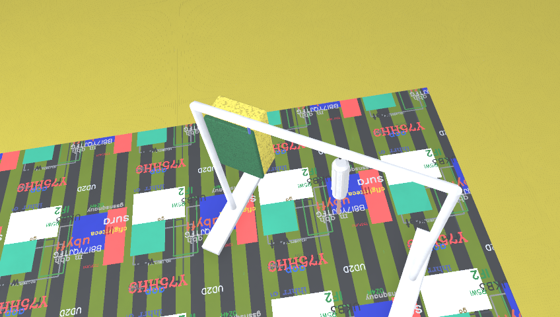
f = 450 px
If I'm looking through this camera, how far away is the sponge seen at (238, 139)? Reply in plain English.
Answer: The estimated depth of the sponge seen at (238, 139) from the camera is 53.8cm.
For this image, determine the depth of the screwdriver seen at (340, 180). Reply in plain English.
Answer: Measured from the camera, the screwdriver seen at (340, 180) is 48.6cm away.
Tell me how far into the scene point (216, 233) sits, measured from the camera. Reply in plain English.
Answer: The estimated depth of point (216, 233) from the camera is 71.5cm.
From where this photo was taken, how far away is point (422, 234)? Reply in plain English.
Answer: Point (422, 234) has a depth from the camera of 68.5cm.
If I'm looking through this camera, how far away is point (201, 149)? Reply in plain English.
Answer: The z-distance from the camera to point (201, 149) is 82.2cm.
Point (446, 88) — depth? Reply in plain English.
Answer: The estimated depth of point (446, 88) from the camera is 189.7cm.
